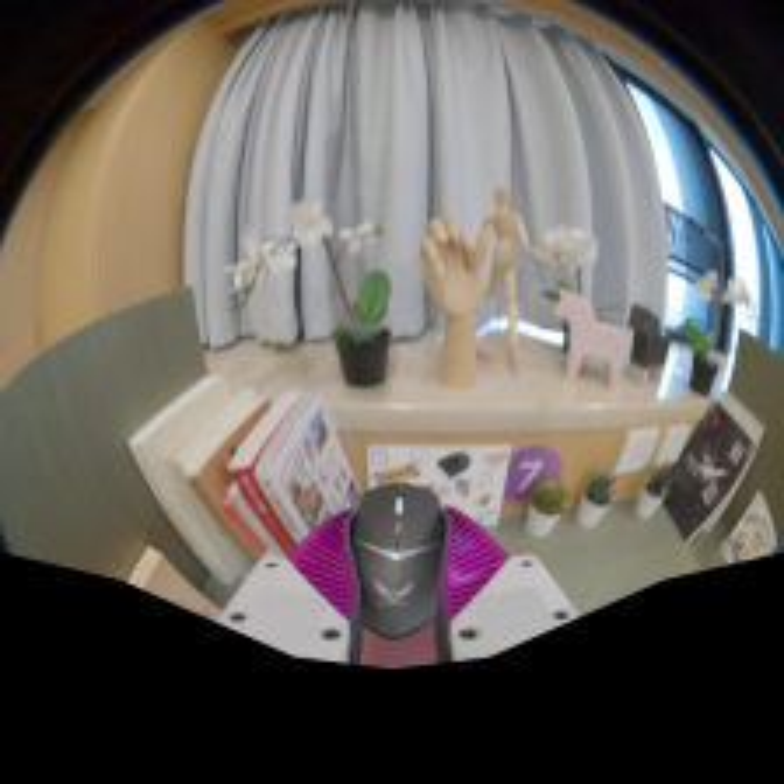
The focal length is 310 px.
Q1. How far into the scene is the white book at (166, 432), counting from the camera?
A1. 11.1 inches.

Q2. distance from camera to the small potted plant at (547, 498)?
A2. 16.0 inches.

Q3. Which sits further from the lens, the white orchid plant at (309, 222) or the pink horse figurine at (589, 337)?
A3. The pink horse figurine.

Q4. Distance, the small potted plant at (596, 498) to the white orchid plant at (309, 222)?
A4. 23.4 inches.

